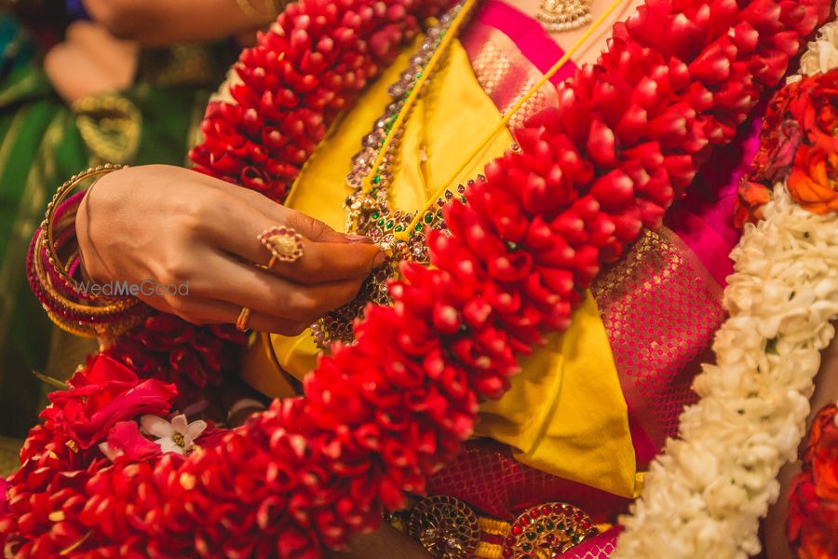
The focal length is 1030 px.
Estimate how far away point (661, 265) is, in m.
0.44
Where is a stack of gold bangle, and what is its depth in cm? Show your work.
Location: (62, 280)
Edge pixels: (55, 193), (96, 336)
Size in the image = √((96 - 55)² + (336 - 193)²) = 149 px
Physical size ≈ 7.2 cm
Distance = focal length · physical size / size in the image = 1030 · 7.2 / 149 = 49.8 cm
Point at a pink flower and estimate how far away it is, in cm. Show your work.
Location: (105, 401)
Edge pixels: (43, 416), (173, 385)
Size in the image = √((173 - 43)² + (416 - 385)²) = 134 px
Physical size ≈ 6.1 cm
Distance = focal length · physical size / size in the image = 1030 · 6.1 / 134 = 46.9 cm
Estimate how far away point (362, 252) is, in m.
0.45
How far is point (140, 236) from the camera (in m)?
0.45
